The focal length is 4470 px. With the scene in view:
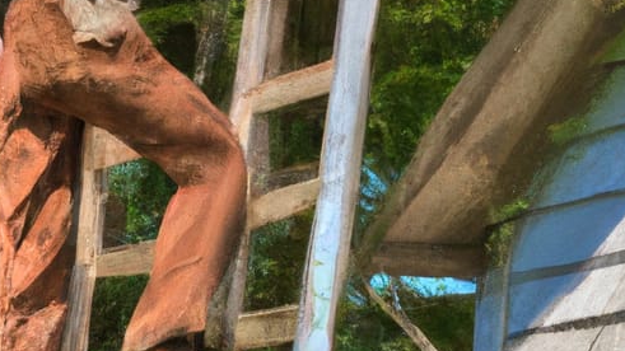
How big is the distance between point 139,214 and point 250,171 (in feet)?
3.93

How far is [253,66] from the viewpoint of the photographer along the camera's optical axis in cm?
1126

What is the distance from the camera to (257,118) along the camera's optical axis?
11183mm

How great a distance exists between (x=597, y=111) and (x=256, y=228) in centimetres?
137

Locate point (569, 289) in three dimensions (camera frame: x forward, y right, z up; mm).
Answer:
(11893, 684, -303)

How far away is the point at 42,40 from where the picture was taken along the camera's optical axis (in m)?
11.2

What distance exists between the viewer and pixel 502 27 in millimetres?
11926

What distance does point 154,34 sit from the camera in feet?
42.9

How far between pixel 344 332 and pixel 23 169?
6.67 feet

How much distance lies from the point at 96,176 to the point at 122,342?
0.51m

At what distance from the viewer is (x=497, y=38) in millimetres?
11895

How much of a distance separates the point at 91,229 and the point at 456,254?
119cm

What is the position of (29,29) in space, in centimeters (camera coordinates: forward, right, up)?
(1131, -71, 37)

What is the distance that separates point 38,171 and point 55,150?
0.09m

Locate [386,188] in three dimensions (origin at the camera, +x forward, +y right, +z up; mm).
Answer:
(13414, 221, -40)

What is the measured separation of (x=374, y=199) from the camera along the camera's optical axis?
13312 mm

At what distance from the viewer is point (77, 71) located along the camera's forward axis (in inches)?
437

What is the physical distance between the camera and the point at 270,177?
36.4 feet
